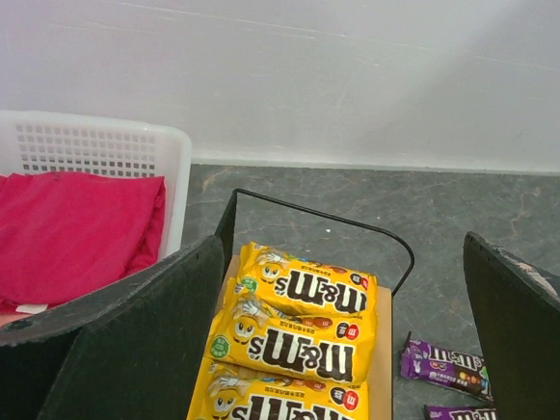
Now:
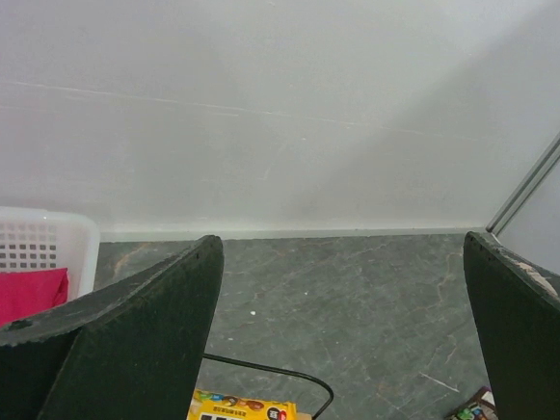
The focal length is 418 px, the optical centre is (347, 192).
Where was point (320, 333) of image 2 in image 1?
[393, 253]
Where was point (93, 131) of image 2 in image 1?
[183, 53]
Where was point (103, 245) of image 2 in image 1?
[193, 165]
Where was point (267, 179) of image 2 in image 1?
[340, 108]
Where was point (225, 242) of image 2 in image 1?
[300, 169]
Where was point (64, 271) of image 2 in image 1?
[161, 179]
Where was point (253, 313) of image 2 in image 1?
[328, 231]
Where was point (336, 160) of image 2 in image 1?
[408, 89]
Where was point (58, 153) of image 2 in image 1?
[154, 75]
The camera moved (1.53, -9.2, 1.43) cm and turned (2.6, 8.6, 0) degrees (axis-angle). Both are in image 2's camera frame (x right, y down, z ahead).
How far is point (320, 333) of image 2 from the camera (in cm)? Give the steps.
Same point in image 1: (393, 253)
Lens distortion: small
With the camera's turn undone = (393, 253) rotated by (-2.6, -8.6, 0) degrees = (330, 272)
Disparity in y = 272 − 333 = -61 px
Pixels from centre = 272 − 192 = 80 px
Depth = (focal length × move down − pixels from centre × move ahead) / disparity = (418 × (-9.2) − 80 × 1.43) / (-61) = (-3845.6 − 114.4) / (-61) = -3960 / (-61) = 64.9 cm
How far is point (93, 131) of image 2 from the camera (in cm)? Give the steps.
Same point in image 1: (183, 53)
Lens distortion: small
With the camera's turn undone = (183, 53) rotated by (-2.6, -8.6, 0) degrees = (109, 64)
Disparity in y = 64 − 131 = -67 px
Pixels from centre = 64 − 192 = -128 px
Depth = (focal length × move down − pixels from centre × move ahead) / disparity = (418 × (-9.2) − (-128) × 1.43) / (-67) = (-3845.6 − (-183.04)) / (-67) = -3662.56 / (-67) = 54.7 cm
